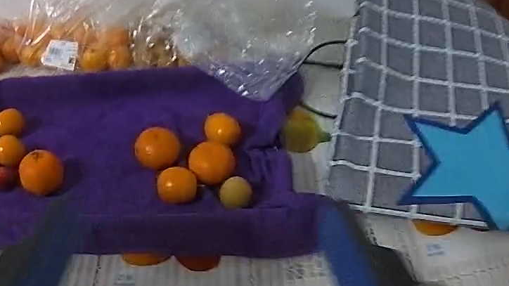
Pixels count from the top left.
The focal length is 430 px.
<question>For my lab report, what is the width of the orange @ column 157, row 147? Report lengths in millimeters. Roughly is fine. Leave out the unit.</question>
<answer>42</answer>
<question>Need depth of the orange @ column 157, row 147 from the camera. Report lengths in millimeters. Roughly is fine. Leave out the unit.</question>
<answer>392</answer>
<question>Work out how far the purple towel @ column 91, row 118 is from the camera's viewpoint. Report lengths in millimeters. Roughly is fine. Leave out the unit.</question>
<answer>478</answer>
